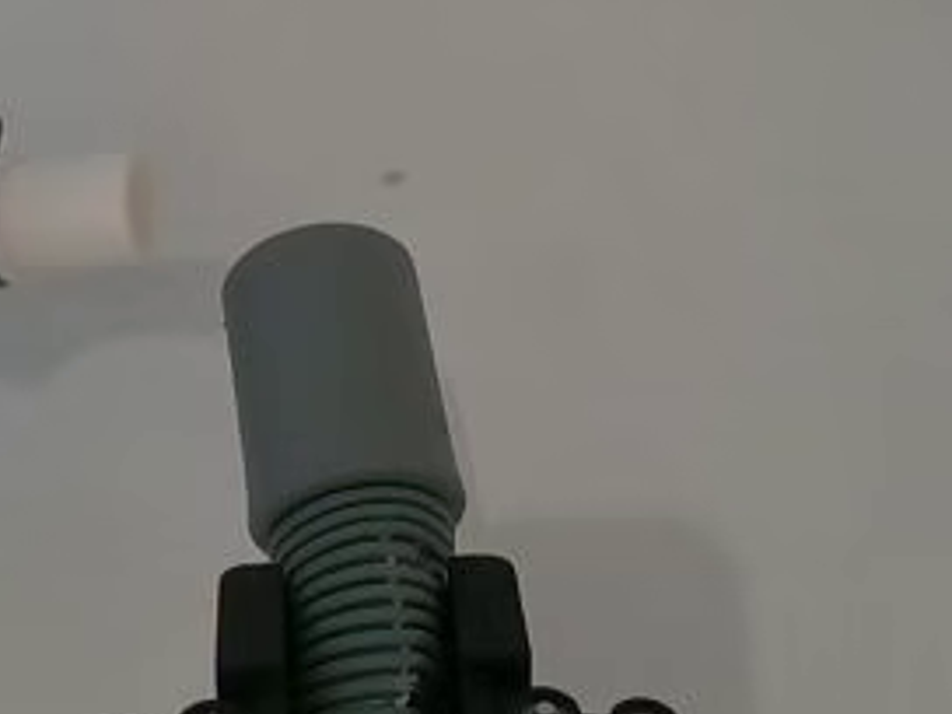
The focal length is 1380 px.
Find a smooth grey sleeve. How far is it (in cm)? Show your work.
Location: (344, 376)
Opposite edges: (236, 394), (434, 369)
Apparent size = sqrt((434 - 236)^2 + (394 - 369)^2) = 200 px
True size ≈ 2.6 cm
Distance = focal length * true size / apparent size = 1380 * 2.6 / 200 = 17.9 cm
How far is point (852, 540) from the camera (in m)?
0.282
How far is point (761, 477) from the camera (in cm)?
29.4
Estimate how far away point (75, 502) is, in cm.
29.6
